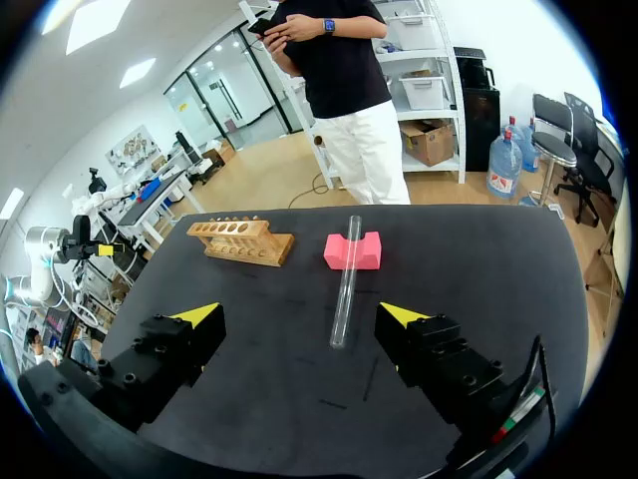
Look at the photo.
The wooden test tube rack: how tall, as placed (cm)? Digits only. 8.5
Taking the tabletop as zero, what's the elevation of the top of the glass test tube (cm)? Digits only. 3.3
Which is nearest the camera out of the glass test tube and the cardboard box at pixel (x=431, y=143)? glass test tube
